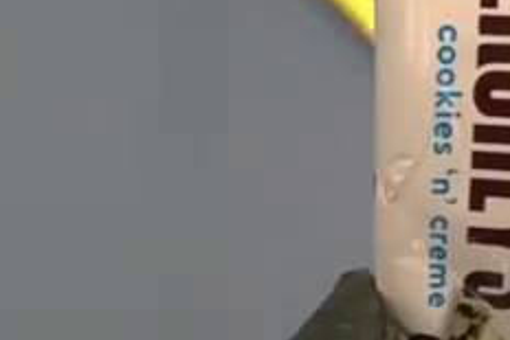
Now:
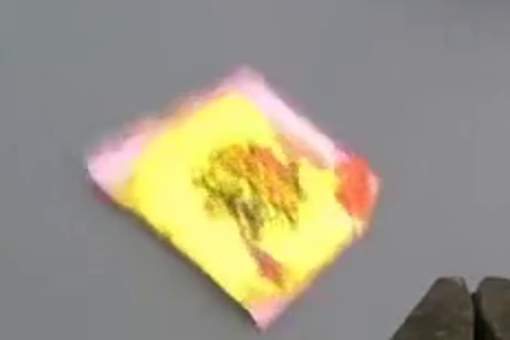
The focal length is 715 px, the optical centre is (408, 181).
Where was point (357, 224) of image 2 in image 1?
hidden
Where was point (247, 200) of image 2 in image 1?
out of view
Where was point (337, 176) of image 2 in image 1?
out of view
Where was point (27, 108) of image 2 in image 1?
out of view
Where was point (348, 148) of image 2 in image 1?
out of view
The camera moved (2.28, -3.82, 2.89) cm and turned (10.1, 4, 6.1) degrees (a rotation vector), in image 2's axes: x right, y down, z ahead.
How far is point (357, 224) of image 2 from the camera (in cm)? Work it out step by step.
Same point in image 1: hidden, so can't triangulate
Depth by eye ≈ 25.8 cm
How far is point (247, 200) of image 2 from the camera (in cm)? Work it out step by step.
Same point in image 1: out of view, so can't triangulate
Depth by eye ≈ 24.2 cm
